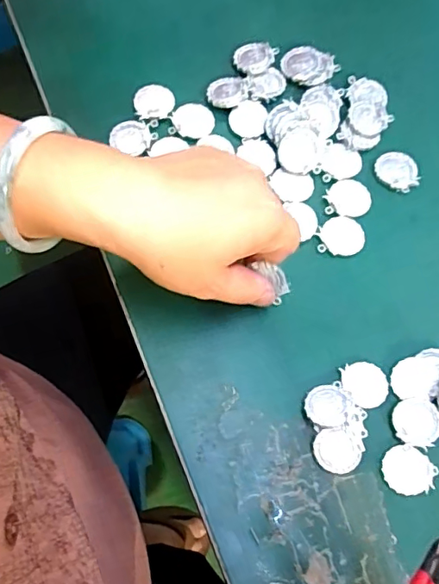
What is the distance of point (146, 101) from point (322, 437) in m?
0.25

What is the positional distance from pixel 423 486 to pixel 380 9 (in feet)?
1.16

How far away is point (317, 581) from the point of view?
0.872 ft

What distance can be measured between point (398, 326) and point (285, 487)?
12.6 centimetres

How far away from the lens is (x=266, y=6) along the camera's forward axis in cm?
42.1

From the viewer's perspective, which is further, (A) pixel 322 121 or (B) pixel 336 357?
(A) pixel 322 121

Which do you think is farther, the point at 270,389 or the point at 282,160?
the point at 282,160

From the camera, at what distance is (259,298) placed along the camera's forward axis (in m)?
0.30

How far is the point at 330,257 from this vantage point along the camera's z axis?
0.34 m

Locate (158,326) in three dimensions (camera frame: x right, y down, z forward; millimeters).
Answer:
(-39, 23, 313)

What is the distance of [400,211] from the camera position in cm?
36.5

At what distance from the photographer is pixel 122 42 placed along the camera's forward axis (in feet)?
1.28

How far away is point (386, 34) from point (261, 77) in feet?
0.35

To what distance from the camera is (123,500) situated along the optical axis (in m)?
0.36

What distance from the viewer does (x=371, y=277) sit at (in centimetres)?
34.4

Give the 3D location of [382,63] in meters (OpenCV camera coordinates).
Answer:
(0.115, -0.161, 0.408)

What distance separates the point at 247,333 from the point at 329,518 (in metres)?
0.12

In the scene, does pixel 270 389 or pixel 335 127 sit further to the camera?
pixel 335 127

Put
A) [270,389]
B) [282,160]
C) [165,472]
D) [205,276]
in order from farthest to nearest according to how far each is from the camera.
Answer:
[165,472], [282,160], [270,389], [205,276]

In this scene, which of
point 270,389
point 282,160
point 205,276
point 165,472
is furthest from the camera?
point 165,472

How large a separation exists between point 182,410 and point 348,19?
0.33 metres

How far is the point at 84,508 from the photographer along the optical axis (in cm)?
28.9

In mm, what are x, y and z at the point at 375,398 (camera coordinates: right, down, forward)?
(94, 66, 309)
